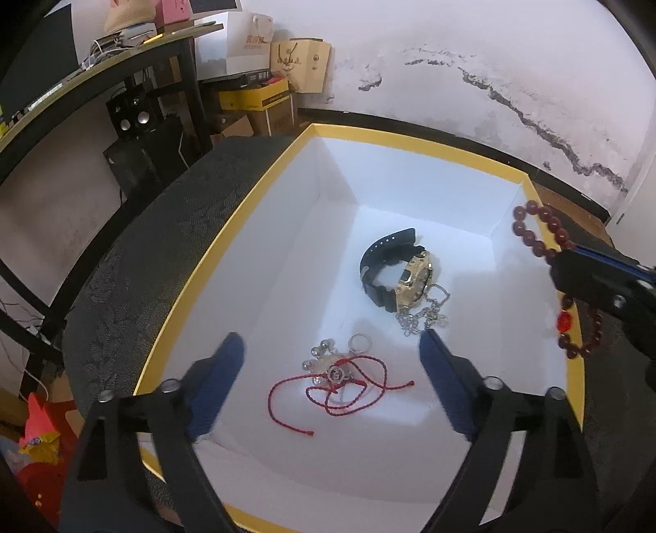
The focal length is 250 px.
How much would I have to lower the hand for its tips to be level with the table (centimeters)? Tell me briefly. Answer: The tips are 8.2 centimeters up.
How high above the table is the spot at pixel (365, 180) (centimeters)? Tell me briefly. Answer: It's 4.3 centimeters up.
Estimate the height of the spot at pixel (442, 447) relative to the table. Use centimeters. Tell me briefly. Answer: It's 0.0 centimeters up.
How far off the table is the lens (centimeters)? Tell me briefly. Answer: It's 20.8 centimeters up.
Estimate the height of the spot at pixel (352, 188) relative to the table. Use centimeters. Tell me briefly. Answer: Its height is 2.9 centimeters.
